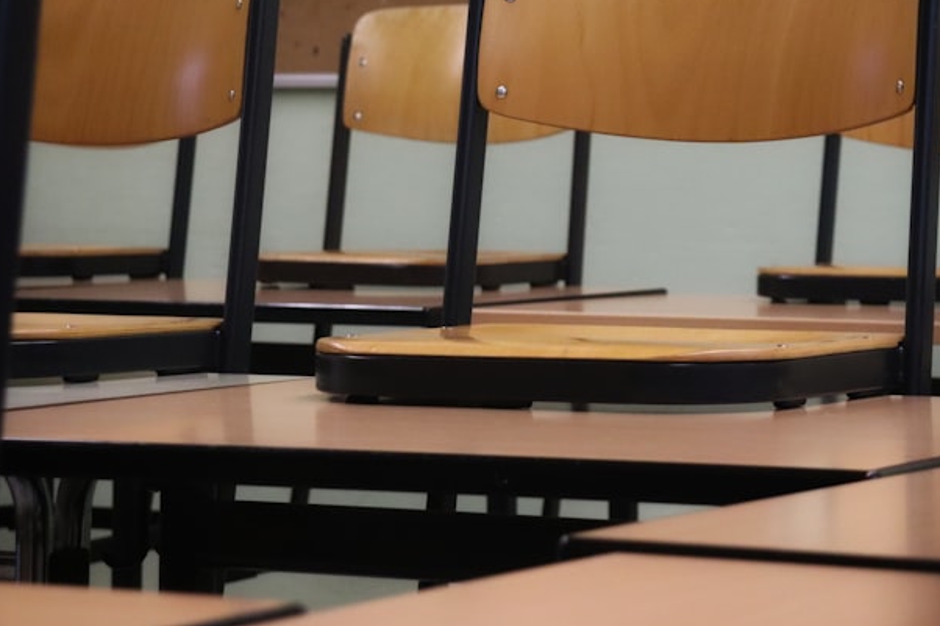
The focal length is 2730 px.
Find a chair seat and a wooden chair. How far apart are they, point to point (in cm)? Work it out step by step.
Chair seat: at (603, 366), depth ~ 215.6 cm
Wooden chair: at (695, 80), depth ~ 275.0 cm
Difference in the image plane ~ 27.0 cm
Depth difference = 275.0 - 215.6 = 59.4 cm
Distance = sqrt(difference in the image plane**2 + depth difference**2) = sqrt(27.0**2 + 59.4**2) = 65.2 cm
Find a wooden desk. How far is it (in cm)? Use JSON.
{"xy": [456, 462], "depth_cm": 183.5}
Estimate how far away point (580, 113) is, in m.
2.768
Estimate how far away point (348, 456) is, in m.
1.850
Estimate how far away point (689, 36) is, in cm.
274.6
